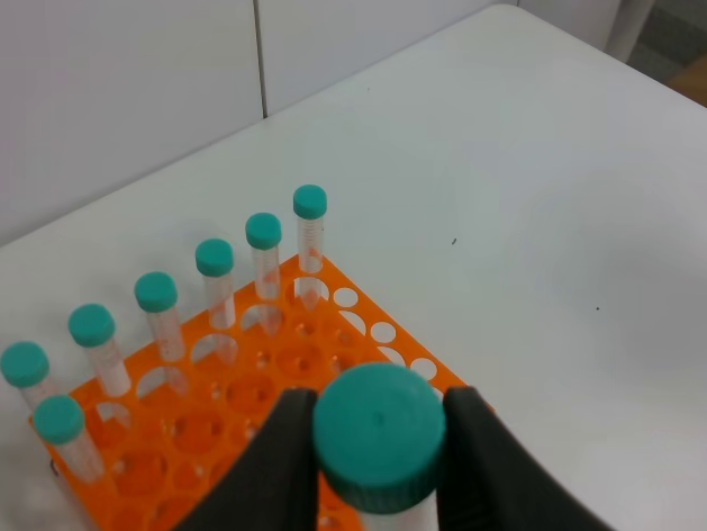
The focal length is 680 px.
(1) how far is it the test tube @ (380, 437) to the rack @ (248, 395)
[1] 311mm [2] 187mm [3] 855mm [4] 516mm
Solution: [1]
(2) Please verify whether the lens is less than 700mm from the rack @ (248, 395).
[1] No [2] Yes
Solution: [2]
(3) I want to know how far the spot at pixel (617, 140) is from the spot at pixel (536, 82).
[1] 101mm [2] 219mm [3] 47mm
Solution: [1]
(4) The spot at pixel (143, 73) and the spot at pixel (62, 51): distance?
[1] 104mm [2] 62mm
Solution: [2]
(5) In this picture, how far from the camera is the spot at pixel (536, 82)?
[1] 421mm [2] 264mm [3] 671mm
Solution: [3]
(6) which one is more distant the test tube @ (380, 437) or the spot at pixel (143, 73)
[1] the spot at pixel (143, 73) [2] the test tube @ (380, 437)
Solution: [1]
